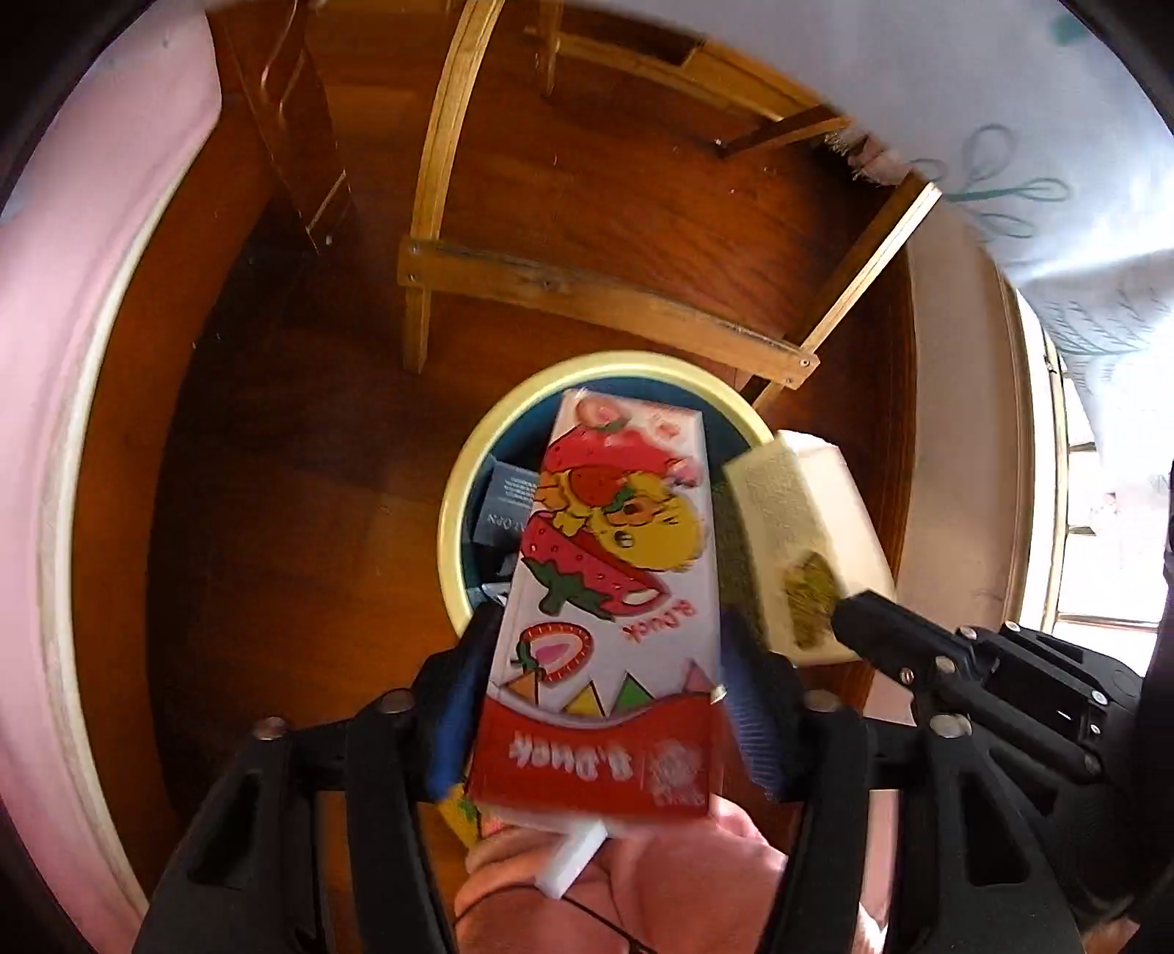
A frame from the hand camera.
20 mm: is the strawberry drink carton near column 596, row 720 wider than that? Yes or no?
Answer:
yes
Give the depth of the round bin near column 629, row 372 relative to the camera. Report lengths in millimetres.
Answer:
283 mm
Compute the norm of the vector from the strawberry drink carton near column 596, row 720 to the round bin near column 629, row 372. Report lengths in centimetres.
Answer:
23.9 cm
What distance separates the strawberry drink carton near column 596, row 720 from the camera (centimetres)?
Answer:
8.2 cm
